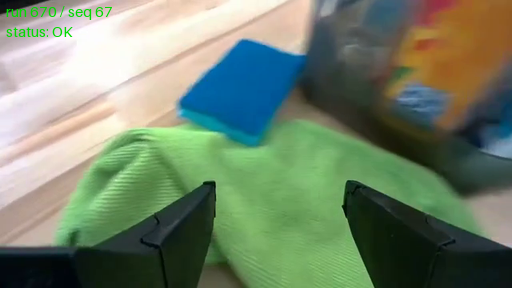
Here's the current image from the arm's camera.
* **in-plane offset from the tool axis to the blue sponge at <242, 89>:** left by 22 mm and up by 29 mm
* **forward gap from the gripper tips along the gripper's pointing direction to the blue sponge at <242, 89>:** 103 mm
